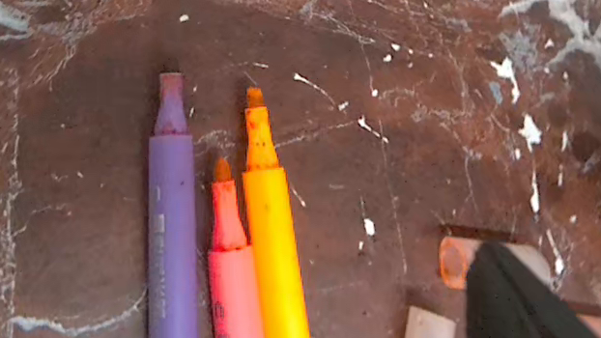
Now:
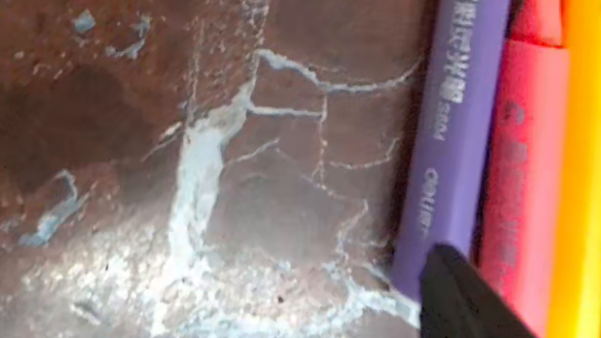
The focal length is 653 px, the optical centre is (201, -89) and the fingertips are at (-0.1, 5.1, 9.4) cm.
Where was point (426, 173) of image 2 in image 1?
out of view
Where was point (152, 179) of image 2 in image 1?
out of view
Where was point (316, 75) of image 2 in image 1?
[62, 326]
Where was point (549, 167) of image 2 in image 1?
out of view
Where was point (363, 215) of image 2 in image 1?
out of view
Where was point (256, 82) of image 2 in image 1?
out of view
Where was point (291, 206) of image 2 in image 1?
out of view
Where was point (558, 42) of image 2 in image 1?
[241, 243]
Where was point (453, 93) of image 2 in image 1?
[161, 310]
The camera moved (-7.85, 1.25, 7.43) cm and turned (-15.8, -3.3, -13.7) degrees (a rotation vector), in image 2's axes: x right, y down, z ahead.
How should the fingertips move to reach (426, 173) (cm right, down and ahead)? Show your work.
Match in image 1: out of view, so can't triangulate
Depth: about 15.1 cm
Right of the camera: about 5.2 cm
Down from the camera: about 5.7 cm
From the fingertips = (right, down, depth) - fingertips = (5.2, 5.7, 15.1) - (-0.1, 5.1, 9.4) = (5.3, 0.6, 5.7) cm
Would closing now pinch that exact spot? no
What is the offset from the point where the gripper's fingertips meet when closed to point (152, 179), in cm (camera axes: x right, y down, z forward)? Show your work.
Match in image 1: out of view, so can't triangulate
Depth: about 14.4 cm
Right of the camera: about -1.1 cm
Down from the camera: about 5.5 cm
From the fingertips = (right, down, depth) - fingertips = (-1.1, 5.5, 14.4) - (-0.1, 5.1, 9.4) = (-1.0, 0.4, 5.0) cm
Would closing now pinch that exact spot? no
